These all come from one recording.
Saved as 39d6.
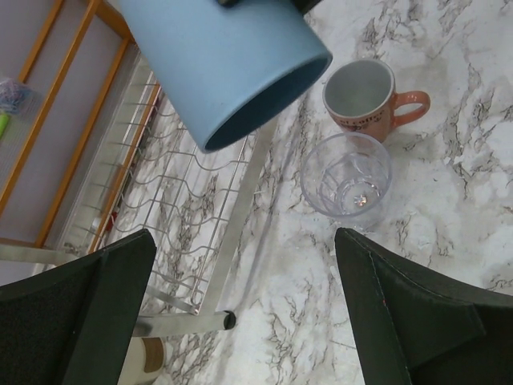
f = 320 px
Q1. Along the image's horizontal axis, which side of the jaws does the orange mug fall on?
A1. Right.

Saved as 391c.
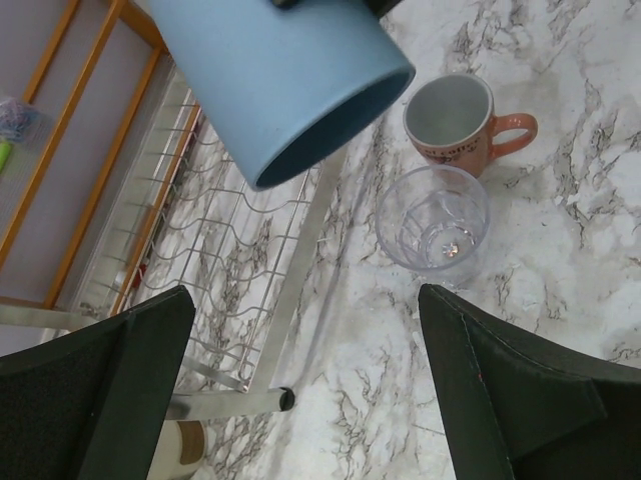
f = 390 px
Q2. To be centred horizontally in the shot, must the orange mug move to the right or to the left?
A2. Left.

